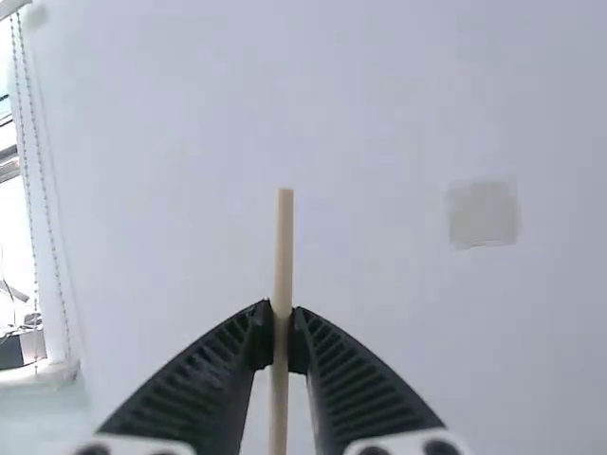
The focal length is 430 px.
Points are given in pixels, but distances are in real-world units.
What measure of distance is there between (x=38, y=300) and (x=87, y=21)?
15.67 inches

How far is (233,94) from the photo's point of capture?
1.564 feet

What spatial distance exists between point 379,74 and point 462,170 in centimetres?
11.8

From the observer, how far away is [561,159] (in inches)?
13.74

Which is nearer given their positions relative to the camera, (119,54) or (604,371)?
(604,371)

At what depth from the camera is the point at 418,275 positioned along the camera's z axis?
418mm

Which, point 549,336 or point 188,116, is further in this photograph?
point 188,116

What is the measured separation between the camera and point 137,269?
22.12 inches

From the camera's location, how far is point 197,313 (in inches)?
20.91

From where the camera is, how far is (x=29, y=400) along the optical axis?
2.215 ft

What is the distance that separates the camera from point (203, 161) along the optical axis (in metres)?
0.50

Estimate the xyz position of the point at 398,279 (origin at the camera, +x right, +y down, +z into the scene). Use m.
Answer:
(0.099, 0.056, 0.426)

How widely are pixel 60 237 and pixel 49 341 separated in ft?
0.52

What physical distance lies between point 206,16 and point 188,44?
0.04 meters

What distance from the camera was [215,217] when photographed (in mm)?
507

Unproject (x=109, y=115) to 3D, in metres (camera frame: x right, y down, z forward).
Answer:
(-0.241, -0.137, 0.551)

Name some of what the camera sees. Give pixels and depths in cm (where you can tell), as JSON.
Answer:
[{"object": "single chopstick", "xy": [283, 246]}, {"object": "pale wall", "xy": [427, 114], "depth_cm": 38.8}]
